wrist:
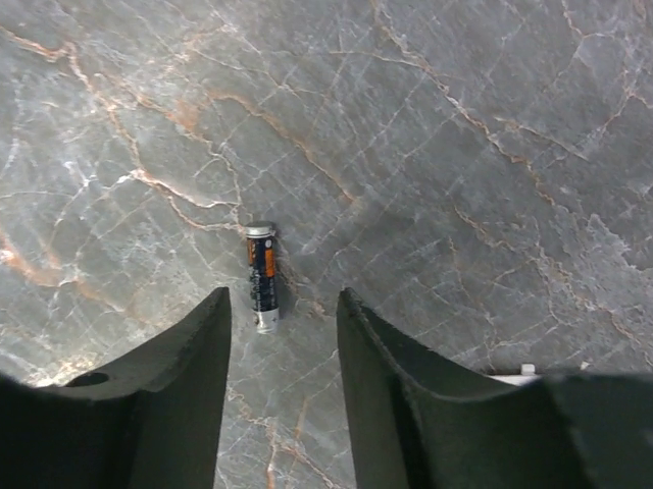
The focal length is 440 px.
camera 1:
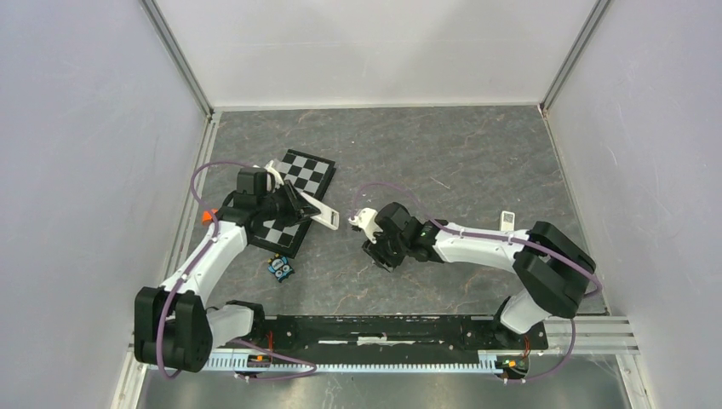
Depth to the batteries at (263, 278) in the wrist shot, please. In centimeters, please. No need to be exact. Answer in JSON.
{"estimate_cm": 17}
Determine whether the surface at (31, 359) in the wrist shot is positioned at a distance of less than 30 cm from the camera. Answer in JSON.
{"estimate": true}
